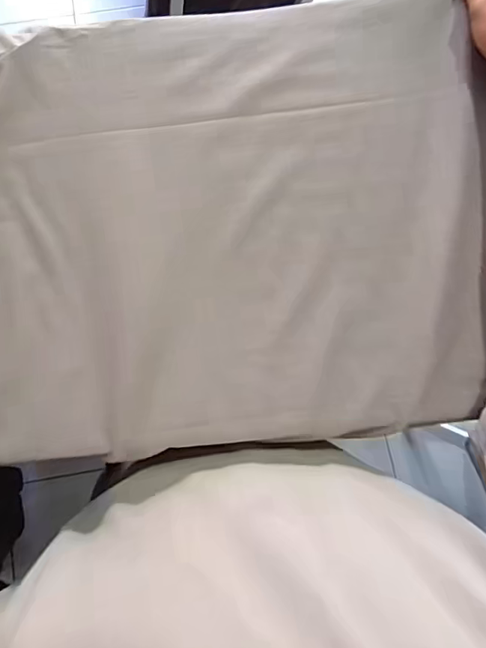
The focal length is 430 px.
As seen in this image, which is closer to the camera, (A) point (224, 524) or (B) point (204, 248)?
(A) point (224, 524)

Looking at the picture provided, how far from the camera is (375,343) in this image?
0.410m

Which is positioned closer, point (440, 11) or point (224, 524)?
point (224, 524)

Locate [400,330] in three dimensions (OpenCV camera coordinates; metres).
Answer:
(0.129, -0.004, 0.412)

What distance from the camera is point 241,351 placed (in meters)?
0.410

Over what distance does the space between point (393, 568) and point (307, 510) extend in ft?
0.192

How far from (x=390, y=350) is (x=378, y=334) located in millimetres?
15

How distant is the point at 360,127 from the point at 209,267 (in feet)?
0.650

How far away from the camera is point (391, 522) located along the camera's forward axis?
353 millimetres

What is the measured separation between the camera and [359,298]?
40.9 centimetres

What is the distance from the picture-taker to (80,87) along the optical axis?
350 millimetres

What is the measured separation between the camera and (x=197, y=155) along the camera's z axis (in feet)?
1.255

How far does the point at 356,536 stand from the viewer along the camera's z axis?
1.095ft

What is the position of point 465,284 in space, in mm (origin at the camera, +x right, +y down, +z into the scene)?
(193, -45, 429)

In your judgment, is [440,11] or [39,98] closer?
[39,98]

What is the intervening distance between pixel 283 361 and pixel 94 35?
14.10 inches

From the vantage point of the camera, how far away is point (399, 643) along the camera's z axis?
272 mm

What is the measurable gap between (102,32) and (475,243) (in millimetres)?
405

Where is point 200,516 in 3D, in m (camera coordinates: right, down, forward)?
(-0.035, 0.127, 0.351)

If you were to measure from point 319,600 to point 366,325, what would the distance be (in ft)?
0.661

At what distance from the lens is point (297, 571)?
305mm
